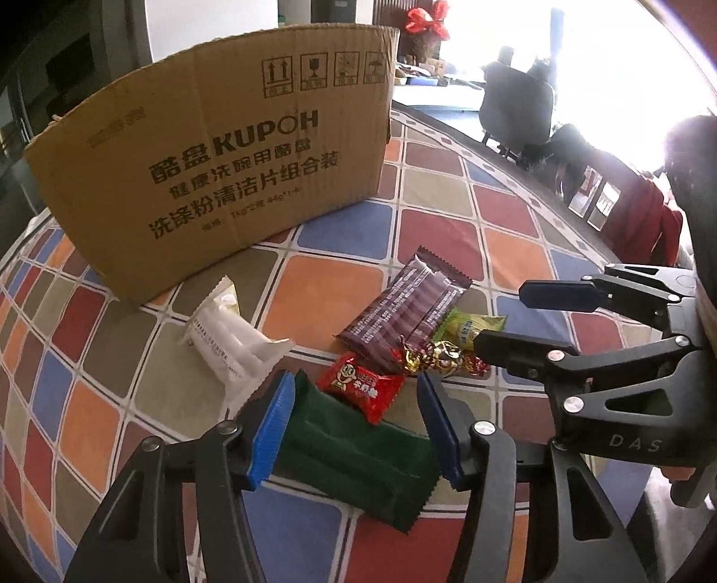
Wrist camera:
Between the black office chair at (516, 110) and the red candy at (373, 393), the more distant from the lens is the black office chair.
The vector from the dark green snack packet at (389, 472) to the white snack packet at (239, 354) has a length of four inches.
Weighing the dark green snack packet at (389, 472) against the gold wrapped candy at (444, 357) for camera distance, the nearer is the dark green snack packet.
